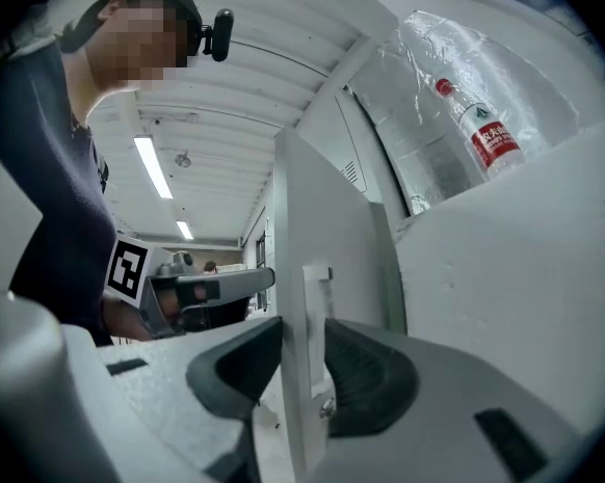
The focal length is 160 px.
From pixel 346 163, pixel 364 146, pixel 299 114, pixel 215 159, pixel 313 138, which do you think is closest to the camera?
pixel 364 146

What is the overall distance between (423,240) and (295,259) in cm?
16.8

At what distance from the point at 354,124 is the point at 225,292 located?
1.589 feet

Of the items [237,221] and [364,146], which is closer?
[364,146]

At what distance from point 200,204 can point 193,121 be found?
1.86 metres

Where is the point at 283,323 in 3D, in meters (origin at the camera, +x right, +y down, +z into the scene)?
(-0.013, 0.057, 0.101)

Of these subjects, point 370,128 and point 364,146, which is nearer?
point 364,146

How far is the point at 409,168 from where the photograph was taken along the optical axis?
1.027 feet

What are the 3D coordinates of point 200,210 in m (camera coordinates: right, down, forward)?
(-2.188, -0.669, 3.015)

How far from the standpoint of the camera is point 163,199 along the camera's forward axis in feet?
7.87

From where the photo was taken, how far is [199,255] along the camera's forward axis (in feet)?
14.19

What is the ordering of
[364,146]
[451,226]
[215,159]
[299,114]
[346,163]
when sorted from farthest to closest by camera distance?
[215,159]
[299,114]
[346,163]
[364,146]
[451,226]

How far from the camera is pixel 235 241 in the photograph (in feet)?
16.02

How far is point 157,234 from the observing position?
3.53 m

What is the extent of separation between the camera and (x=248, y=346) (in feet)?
0.22

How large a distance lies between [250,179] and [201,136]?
1.00m

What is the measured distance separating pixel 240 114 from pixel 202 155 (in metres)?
0.81

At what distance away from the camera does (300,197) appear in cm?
12.6

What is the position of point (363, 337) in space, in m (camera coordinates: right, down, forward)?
(0.030, 0.048, 0.069)

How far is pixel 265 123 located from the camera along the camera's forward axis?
58.12 inches

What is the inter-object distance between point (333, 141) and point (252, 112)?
149.4 cm

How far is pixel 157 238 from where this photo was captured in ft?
11.71
